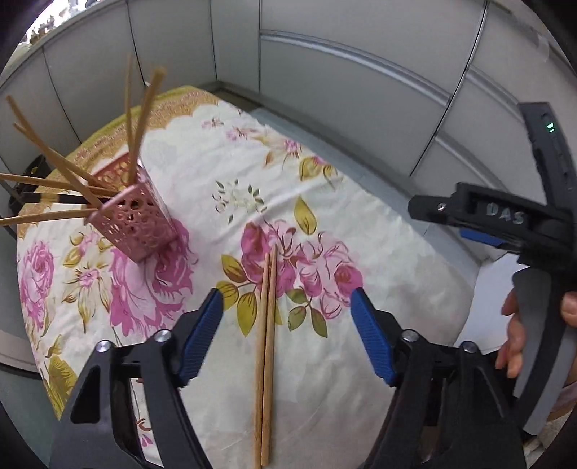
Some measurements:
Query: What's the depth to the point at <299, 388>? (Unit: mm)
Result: 170 mm
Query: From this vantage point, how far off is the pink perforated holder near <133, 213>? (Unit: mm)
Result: 175 mm
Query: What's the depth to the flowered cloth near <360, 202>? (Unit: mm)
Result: 277 mm
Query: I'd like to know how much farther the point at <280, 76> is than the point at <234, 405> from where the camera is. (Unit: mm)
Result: 551 mm
